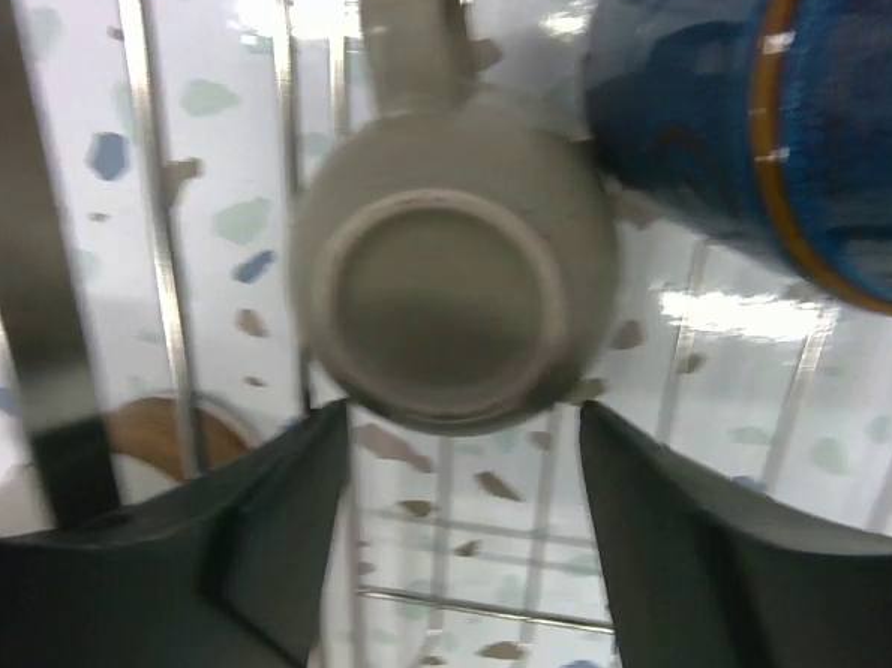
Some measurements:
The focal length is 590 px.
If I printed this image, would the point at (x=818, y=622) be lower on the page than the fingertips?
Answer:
Yes.
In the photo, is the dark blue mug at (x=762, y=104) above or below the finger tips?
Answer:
In the photo, the dark blue mug at (x=762, y=104) is above the finger tips.
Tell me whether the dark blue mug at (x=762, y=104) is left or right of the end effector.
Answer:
Right, as far as I can tell.
